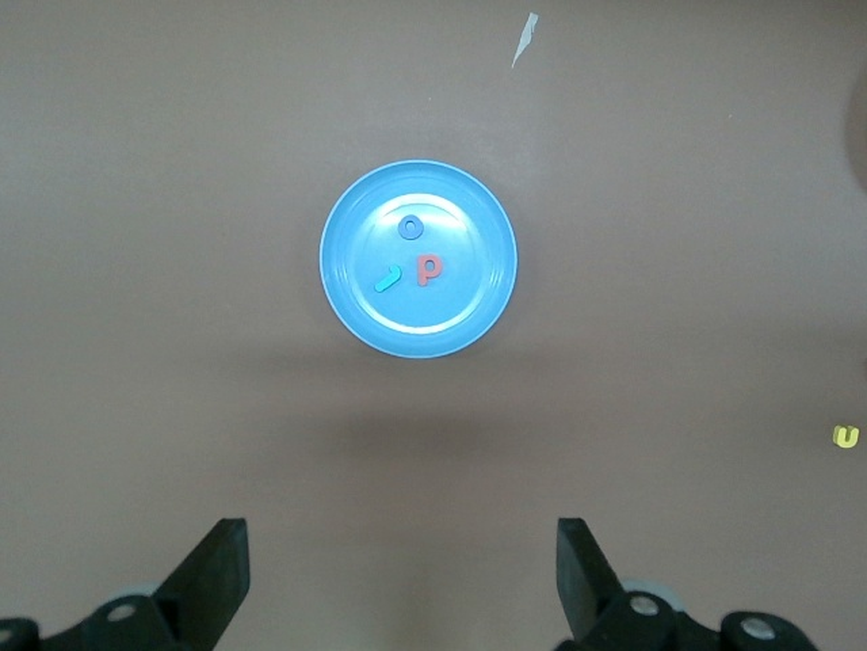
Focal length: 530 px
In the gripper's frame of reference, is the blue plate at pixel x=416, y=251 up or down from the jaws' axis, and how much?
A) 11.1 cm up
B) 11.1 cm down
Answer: A
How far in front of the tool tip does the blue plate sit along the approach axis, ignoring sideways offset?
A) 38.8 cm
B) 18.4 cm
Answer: A
